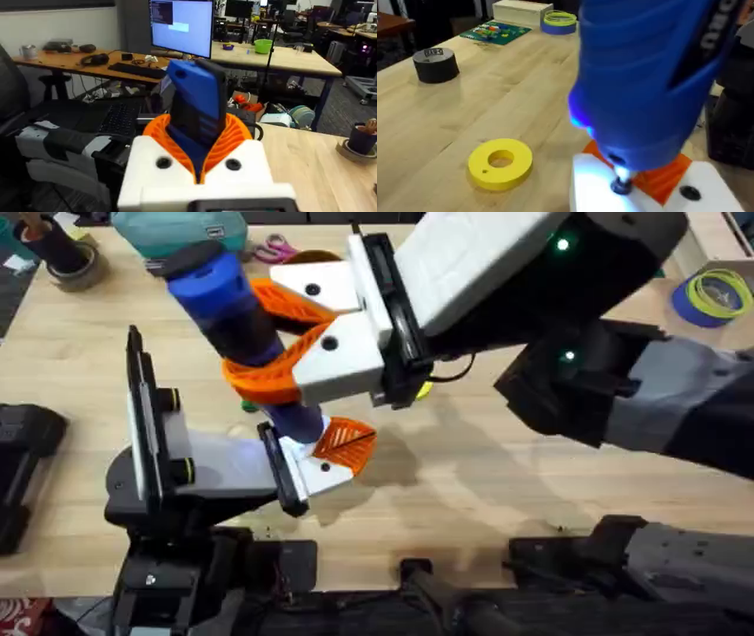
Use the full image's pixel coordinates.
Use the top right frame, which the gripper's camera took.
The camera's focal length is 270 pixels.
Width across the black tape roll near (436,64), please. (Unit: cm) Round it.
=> roughly 8 cm
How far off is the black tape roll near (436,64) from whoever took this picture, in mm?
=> About 568 mm from the camera.
